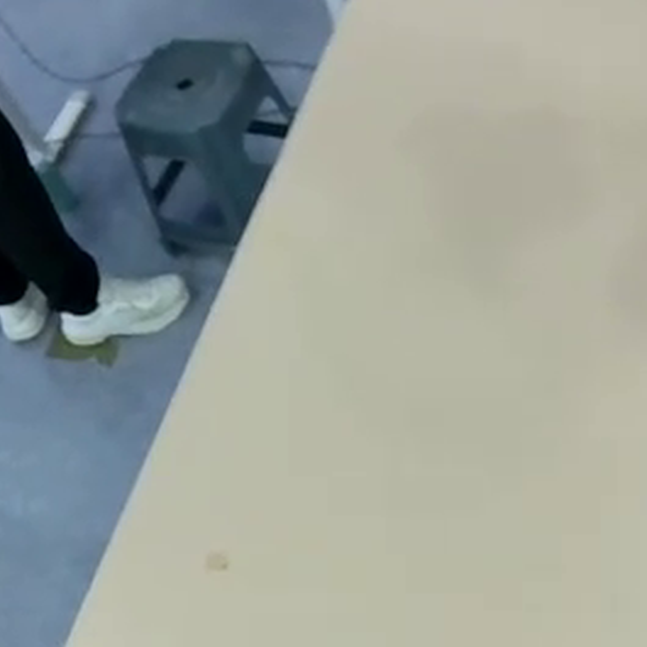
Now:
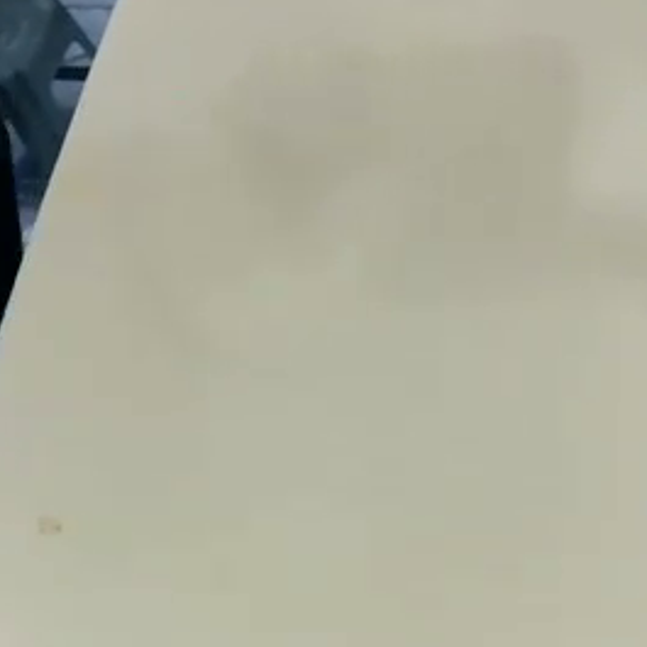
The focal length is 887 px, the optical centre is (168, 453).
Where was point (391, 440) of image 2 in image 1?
[562, 510]
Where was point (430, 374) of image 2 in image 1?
[605, 449]
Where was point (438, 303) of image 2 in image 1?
[618, 380]
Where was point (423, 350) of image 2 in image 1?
[600, 424]
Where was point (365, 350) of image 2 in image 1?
[544, 419]
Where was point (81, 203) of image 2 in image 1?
[276, 251]
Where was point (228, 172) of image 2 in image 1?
[422, 233]
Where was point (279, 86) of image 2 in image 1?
[476, 154]
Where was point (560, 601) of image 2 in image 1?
out of view
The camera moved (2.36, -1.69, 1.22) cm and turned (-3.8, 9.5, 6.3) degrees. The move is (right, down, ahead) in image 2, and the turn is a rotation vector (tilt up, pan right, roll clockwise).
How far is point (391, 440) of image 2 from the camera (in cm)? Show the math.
Match in image 1: (562, 510)
Lens distortion: too large to triangulate
Estimated depth ≈ 65.9 cm
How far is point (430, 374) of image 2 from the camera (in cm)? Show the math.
Match in image 1: (605, 449)
Lens distortion: too large to triangulate
Estimated depth ≈ 66.8 cm
